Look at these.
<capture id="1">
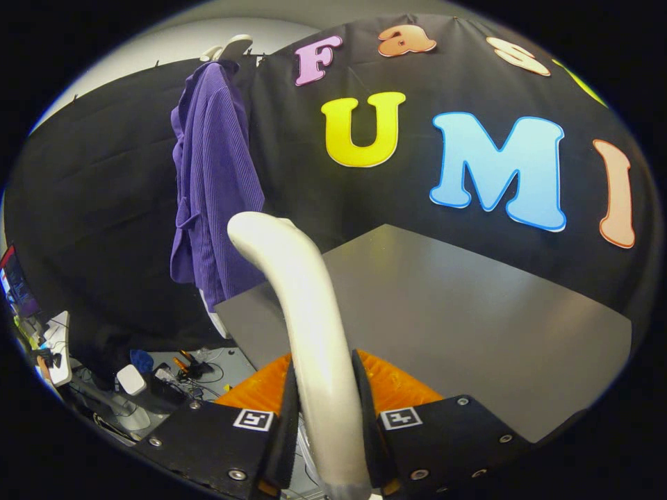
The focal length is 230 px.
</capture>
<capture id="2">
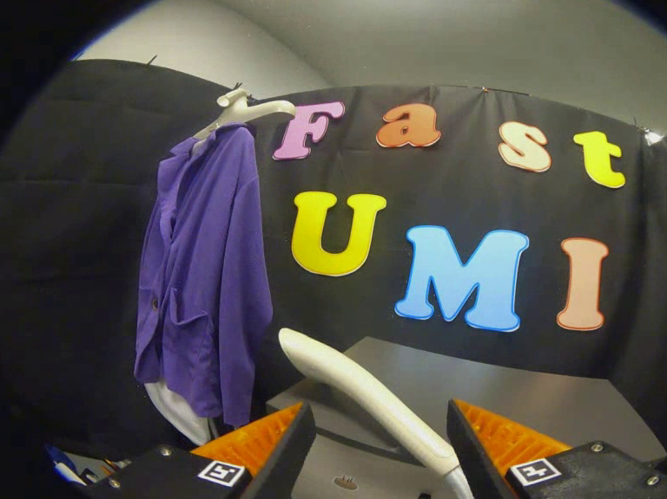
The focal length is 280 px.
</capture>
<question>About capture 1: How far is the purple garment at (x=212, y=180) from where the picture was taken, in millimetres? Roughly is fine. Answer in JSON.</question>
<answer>{"answer_mm": 287}</answer>
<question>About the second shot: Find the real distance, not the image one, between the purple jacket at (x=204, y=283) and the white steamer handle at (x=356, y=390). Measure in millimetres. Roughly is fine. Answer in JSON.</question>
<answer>{"answer_mm": 283}</answer>
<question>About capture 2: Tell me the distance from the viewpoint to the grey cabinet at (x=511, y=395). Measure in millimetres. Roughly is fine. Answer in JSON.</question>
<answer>{"answer_mm": 291}</answer>
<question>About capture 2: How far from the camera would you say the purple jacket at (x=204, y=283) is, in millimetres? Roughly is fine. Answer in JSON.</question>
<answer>{"answer_mm": 393}</answer>
